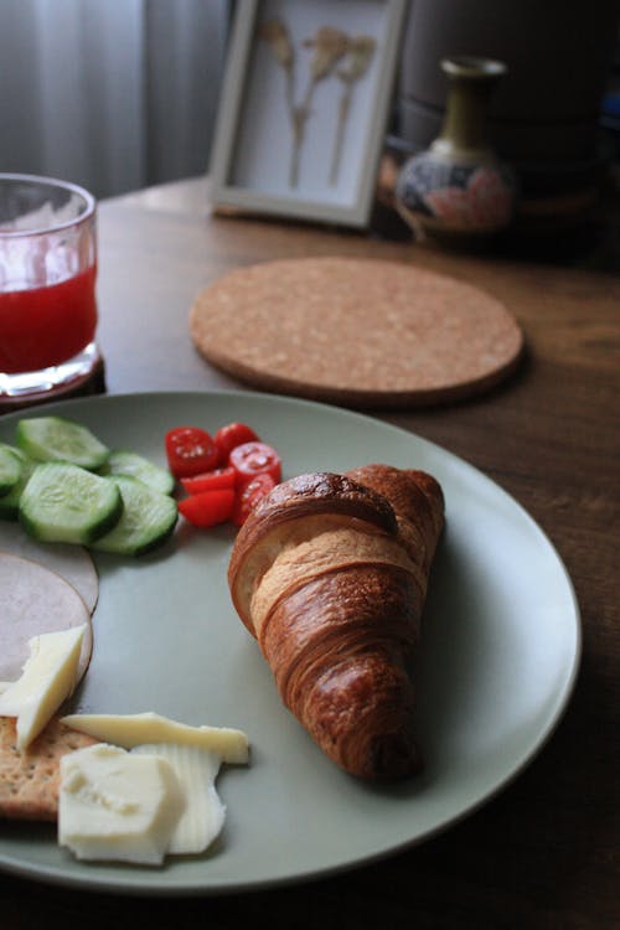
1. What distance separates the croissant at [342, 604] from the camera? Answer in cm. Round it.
54 centimeters
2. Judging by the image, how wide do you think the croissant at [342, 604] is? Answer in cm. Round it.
7 centimeters
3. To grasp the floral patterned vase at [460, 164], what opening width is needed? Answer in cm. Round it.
7 centimeters
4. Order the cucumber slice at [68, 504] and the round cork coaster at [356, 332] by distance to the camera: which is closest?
the cucumber slice
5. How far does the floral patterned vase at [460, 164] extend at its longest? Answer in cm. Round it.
12 centimeters
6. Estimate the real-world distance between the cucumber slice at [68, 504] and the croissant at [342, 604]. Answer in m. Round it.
0.14 meters
